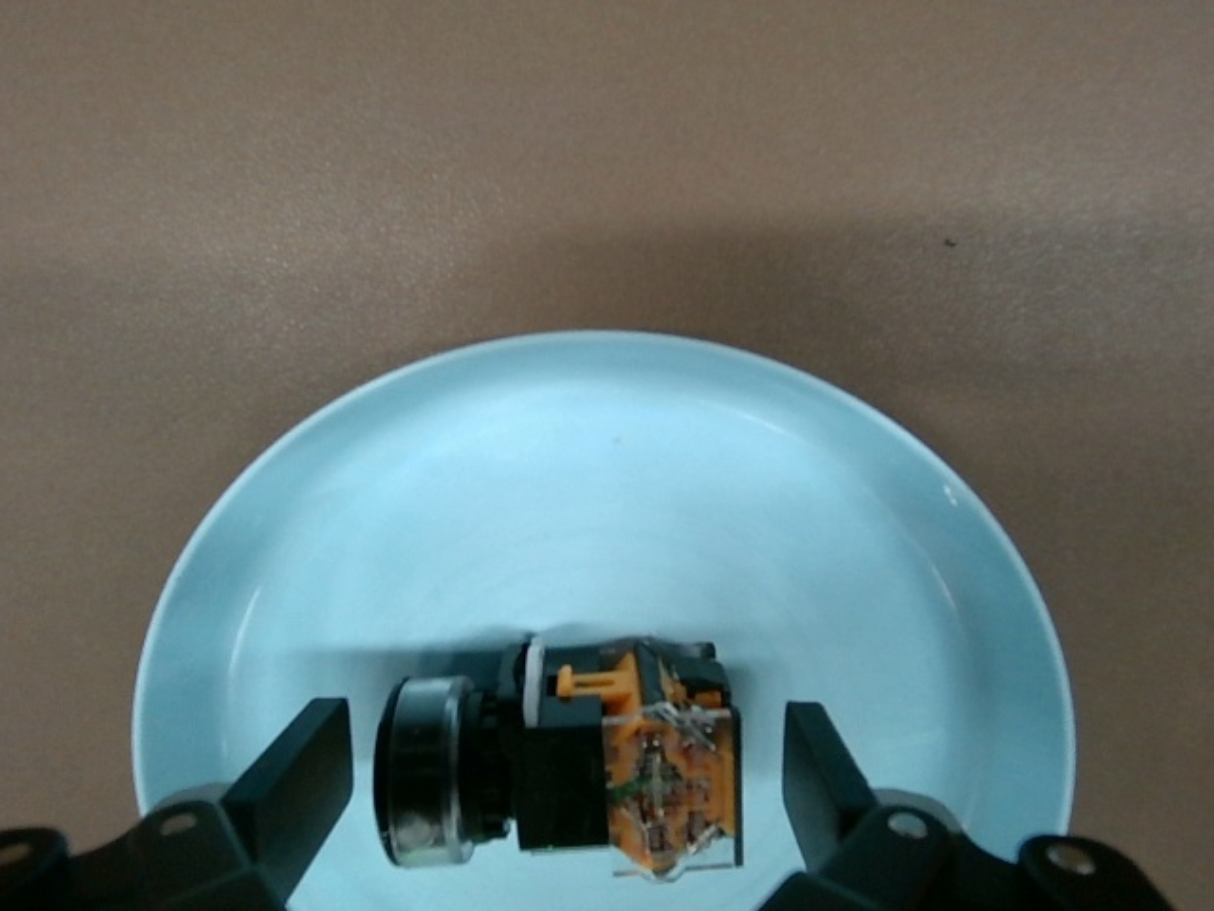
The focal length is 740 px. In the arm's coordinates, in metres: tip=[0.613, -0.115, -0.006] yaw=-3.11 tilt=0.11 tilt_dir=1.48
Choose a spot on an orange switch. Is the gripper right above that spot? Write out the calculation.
Orange switch: pixel (568, 750)
Spot straight below the gripper: (566, 741)
Error right in the picture ≈ 0.004 m
Error up in the picture ≈ 0.017 m
Picture right, in the arm's axes = (cos(yaw), sin(yaw)) = (cos(-3.11), sin(-3.11)) = (-1.000, -0.032)
Picture up, in the arm's axes = (-sin(yaw), cos(yaw)) = (0.032, -1.000)
Move = error right · picture right + error up · picture up = 0.004 · (-1.000, -0.032) + 0.017 · (0.032, -1.000) = (-0.003, -0.017) m
Goal = tip + move = (0.613, -0.115) + (-0.003, -0.017) = (0.610, -0.132) m
Distance to move = √((-0.003)² + (-0.017)²) = 0.017 m
Lined up (within 0.02 m)? 0.017 < 0.02, so yes
